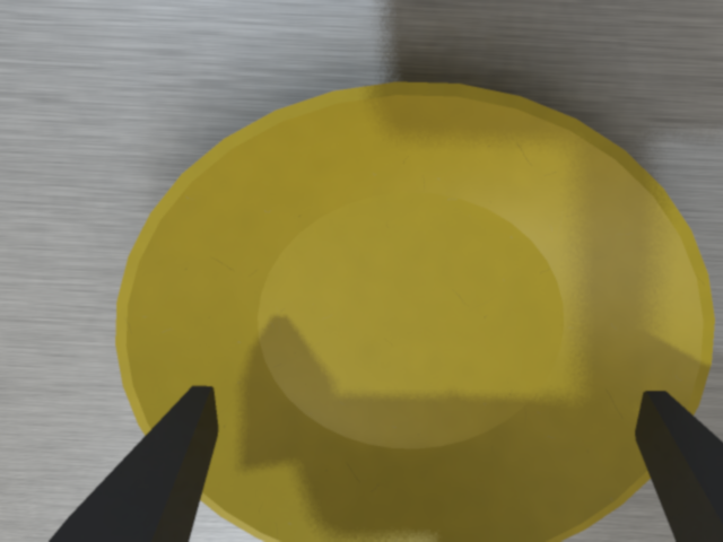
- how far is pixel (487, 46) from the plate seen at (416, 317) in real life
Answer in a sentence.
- The 3D distance between the plate seen at (416, 317) and pixel (487, 46) comes to 8.0 centimeters.
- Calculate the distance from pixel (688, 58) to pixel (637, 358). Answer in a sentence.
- Measured point to point, pixel (688, 58) and pixel (637, 358) are 8.3 centimeters apart.
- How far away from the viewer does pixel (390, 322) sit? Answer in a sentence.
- The depth of pixel (390, 322) is 22.3 centimeters.
